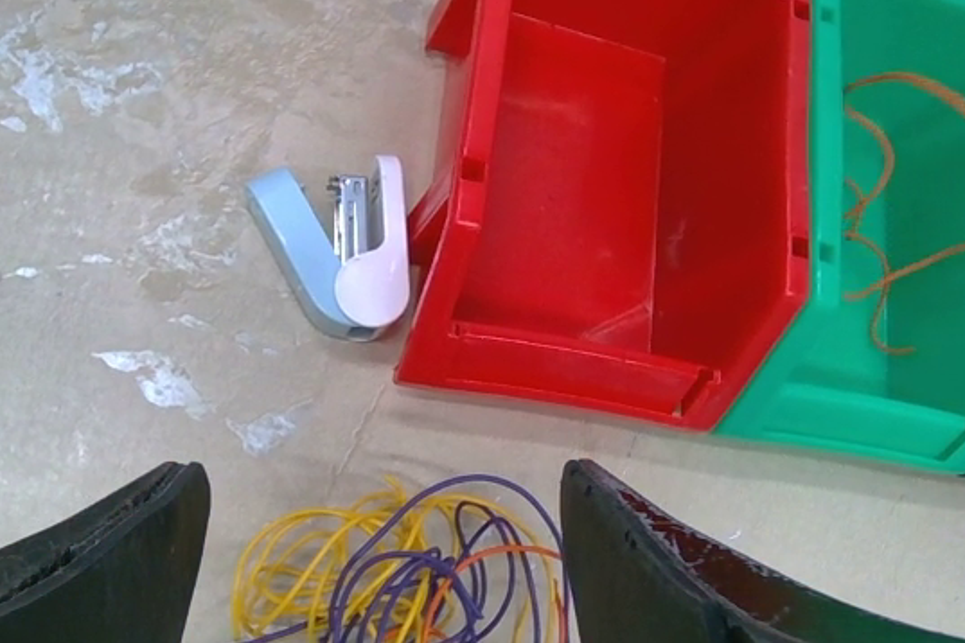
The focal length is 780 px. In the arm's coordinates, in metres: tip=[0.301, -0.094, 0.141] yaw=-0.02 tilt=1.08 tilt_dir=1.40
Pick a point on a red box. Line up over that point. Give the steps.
Red box: pixel (583, 360)
Where the gripper would land: (294, 501)
Gap right in the image ~ 0.089 m
Gap up in the image ~ 0.047 m
Image right, in the arm's axes = (cos(yaw), sin(yaw)) = (cos(-0.02), sin(-0.02)) = (1.000, -0.020)
Image up, in the arm's axes = (-sin(yaw), cos(yaw)) = (0.020, 1.000)
Move = gap right * image right + gap up * image up = 0.089 * (1.000, -0.020) + 0.047 * (0.020, 1.000) = (0.090, 0.045) m
Goal = tip + move = (0.301, -0.094) + (0.090, 0.045) = (0.391, -0.049) m
Length of the move = sqrt(0.090**2 + 0.045**2) = 0.101 m
Lined up before moving (within 0.02 m)? 0.101 >= 0.02, so no
